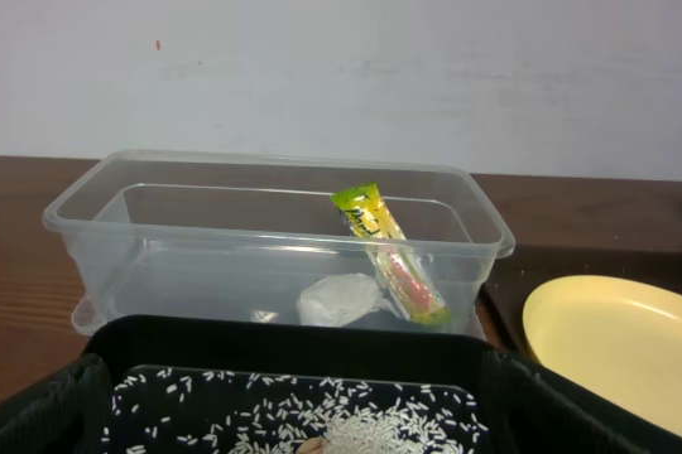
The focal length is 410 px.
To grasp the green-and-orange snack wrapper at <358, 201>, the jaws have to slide right.
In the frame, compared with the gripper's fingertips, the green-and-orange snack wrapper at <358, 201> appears higher.
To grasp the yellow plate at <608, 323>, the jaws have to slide right.
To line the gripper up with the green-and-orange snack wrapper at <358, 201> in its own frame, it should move 5.5 centimeters to the right and 5.8 centimeters down.
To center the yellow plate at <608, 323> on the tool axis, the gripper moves 26.1 centimeters to the right and 14.6 centimeters down.
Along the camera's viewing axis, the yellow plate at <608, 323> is 33.5 centimeters out.
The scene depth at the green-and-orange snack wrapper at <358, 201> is 34.2 centimeters.
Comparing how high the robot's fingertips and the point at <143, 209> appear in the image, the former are lower.
